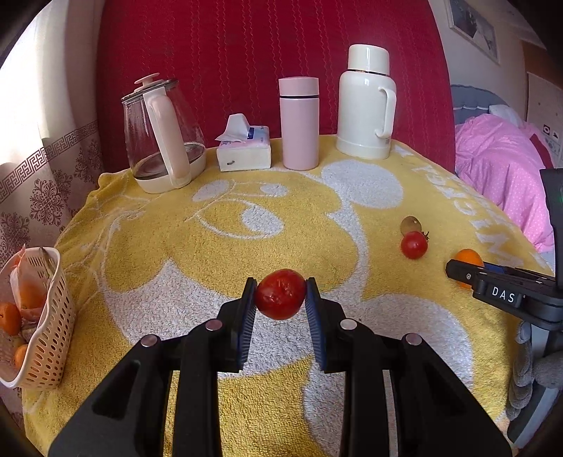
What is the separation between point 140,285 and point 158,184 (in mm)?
205

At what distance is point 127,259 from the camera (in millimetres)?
208

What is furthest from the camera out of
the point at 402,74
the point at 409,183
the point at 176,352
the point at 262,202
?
the point at 402,74

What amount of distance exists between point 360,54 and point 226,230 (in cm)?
40.4

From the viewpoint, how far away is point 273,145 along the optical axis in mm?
451

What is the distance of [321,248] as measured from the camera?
0.713 ft

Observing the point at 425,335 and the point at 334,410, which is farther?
the point at 425,335

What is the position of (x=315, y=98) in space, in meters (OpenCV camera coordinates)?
(0.058, -0.206, 0.292)

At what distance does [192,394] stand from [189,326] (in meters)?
0.127

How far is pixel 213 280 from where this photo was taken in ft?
0.631

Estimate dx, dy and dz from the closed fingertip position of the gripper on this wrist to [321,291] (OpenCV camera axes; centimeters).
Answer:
(3.6, 1.8, 4.9)

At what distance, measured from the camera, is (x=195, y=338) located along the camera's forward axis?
0.067m

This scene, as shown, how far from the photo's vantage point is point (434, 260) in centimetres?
19.1

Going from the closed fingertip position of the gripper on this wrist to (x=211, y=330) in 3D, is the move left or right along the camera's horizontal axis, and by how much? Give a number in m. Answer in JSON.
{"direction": "left", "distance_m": 0.025}

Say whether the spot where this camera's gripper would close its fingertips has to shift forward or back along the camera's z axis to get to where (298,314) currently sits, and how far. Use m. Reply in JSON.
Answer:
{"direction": "forward", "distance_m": 0.033}

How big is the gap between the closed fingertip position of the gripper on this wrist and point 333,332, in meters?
0.059

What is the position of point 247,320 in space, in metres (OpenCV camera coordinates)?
(-0.014, 0.038, 0.086)

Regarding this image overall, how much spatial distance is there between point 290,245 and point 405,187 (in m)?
0.226

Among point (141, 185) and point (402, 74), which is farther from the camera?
point (402, 74)

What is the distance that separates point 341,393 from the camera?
4.38 inches

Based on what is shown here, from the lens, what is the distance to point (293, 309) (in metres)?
0.109

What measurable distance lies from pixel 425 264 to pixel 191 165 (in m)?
0.368

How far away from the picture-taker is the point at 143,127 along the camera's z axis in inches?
10.89

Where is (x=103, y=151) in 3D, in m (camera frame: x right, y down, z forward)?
(-0.740, -0.334, 0.648)

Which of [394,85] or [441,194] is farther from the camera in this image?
[394,85]

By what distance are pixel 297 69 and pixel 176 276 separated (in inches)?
32.49

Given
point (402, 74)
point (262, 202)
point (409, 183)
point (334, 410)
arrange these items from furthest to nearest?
point (402, 74), point (409, 183), point (262, 202), point (334, 410)
